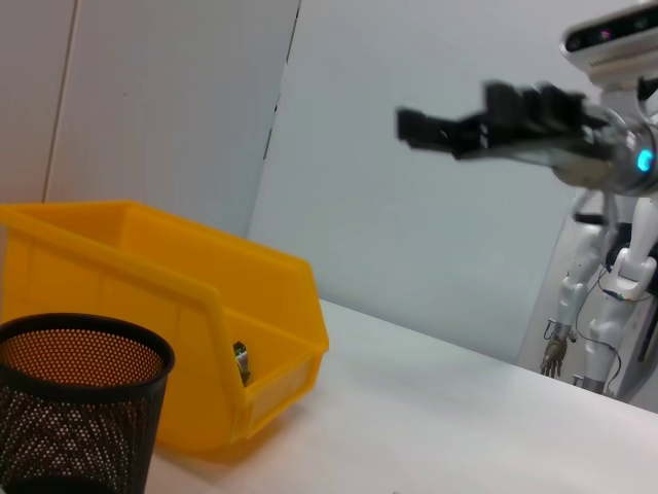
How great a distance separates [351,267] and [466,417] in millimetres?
304

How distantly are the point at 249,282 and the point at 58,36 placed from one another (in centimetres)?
23.2

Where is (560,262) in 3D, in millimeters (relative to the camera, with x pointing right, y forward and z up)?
(933, 2470, -53)

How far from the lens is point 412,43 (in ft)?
2.580

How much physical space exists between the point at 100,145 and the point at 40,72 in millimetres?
96

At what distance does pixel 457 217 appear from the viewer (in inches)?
31.16

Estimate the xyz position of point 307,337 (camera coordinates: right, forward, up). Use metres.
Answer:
(-0.012, 0.500, -0.070)

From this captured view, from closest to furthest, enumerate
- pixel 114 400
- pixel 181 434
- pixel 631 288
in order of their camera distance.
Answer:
1. pixel 114 400
2. pixel 181 434
3. pixel 631 288

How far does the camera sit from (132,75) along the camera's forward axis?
0.554m

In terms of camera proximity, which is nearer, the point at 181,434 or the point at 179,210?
the point at 181,434

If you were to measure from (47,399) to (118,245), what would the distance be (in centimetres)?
30.7

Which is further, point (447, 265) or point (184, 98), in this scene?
point (447, 265)

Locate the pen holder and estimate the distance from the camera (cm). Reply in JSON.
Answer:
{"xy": [72, 412], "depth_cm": 26.0}

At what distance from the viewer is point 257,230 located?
34.58 inches

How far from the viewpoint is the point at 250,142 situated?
812 mm

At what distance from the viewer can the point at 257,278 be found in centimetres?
50.9

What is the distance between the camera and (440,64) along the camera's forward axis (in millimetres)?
779

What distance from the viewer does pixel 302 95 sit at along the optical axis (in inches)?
32.96

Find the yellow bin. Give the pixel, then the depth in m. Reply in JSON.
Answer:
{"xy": [193, 362], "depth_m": 0.390}
